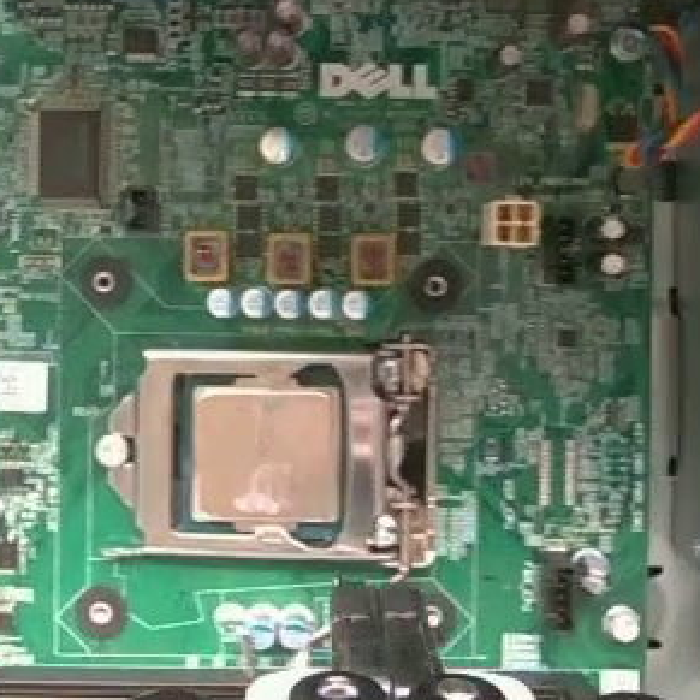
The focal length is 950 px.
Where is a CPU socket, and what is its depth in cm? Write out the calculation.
Location: (268, 453)
Opposite edges: (133, 454), (434, 454)
Span in pixels = 434 − 133 = 301 px
Real span ≈ 6.7 cm
Depth = focal length × real span ÷ span in pixels = 950 × 6.7 ÷ 301 = 21.1 cm
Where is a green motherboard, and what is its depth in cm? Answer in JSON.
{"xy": [289, 268], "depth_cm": 20.9}
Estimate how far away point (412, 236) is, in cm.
21.5
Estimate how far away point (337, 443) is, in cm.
21.1
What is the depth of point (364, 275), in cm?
20.9
